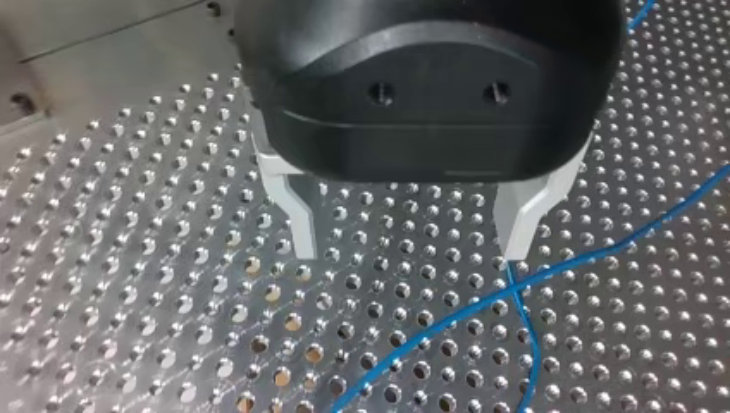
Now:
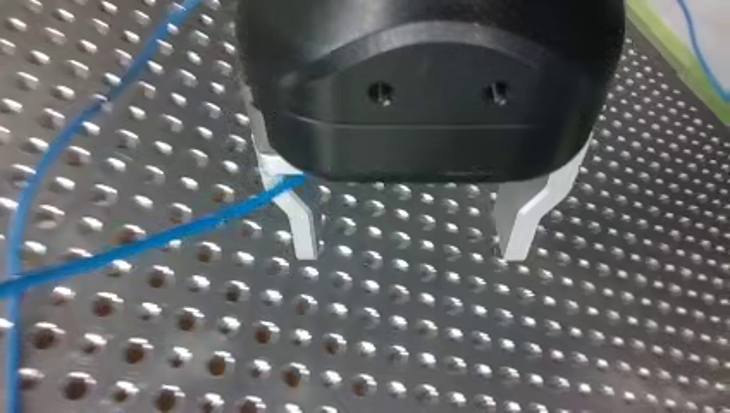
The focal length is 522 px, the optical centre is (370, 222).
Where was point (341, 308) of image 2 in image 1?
[677, 272]
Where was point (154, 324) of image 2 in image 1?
[572, 282]
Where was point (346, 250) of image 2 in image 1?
[670, 233]
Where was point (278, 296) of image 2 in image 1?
[635, 265]
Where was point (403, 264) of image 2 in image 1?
[710, 241]
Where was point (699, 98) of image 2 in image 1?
out of view
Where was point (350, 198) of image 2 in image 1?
[662, 197]
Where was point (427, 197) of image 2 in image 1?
[716, 192]
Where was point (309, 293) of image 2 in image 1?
[653, 262]
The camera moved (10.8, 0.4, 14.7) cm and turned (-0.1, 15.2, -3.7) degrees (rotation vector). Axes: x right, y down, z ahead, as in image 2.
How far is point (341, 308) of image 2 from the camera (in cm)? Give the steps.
In image 1: (677, 272)
Lens distortion: small
With the camera's turn undone = (677, 272) rotated by (0.1, -15.2, 3.7) degrees = (509, 279)
Shift in x = 509 - 341 = 168 px
Pixels from centre = 509 - 370 = 139 px
Depth = (focal length × move right - pixels from centre × move ahead) / shift = (522 × 10.8 - 139 × 14.7) / 168 = (5637.6 - 2043.3) / 168 = 3594.3 / 168 = 21.4 cm
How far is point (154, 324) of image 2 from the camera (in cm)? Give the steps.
In image 1: (572, 282)
Lens distortion: small
With the camera's turn undone = (572, 282) rotated by (0.1, -15.2, 3.7) degrees = (421, 285)
Shift in x = 421 - 154 = 267 px
Pixels from centre = 421 - 370 = 51 px
Depth = (focal length × move right - pixels from centre × move ahead) / shift = (522 × 10.8 - 51 × 14.7) / 267 = (5637.6 - 749.7) / 267 = 4887.9 / 267 = 18.3 cm
